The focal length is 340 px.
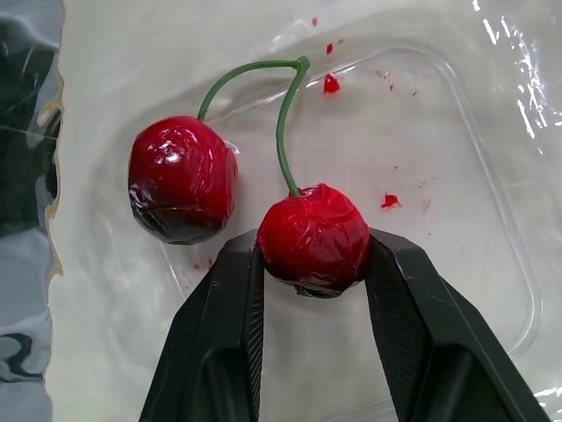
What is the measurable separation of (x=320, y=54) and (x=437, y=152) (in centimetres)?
4.5

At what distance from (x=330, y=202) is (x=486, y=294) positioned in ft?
0.186

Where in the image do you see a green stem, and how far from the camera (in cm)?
[285,115], 10.4 cm

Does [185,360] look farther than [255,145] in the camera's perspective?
No

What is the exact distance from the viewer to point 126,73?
10.8 cm

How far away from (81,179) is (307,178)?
74mm

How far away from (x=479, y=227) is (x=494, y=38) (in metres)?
0.054

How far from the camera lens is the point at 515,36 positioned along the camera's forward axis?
96mm

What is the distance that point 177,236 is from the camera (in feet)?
0.299

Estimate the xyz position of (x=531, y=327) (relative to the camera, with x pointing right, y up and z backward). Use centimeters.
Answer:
(7.3, -3.4, -9.9)

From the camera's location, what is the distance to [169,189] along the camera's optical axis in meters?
0.084

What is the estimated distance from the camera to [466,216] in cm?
10.0

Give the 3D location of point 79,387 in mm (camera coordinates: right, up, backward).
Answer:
(-67, -58, -112)

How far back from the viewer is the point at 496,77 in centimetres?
9.7

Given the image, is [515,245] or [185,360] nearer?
[185,360]

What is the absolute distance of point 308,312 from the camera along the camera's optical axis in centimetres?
10.4

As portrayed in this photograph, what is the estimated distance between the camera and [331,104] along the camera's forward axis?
0.334 feet

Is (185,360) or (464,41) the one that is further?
(464,41)
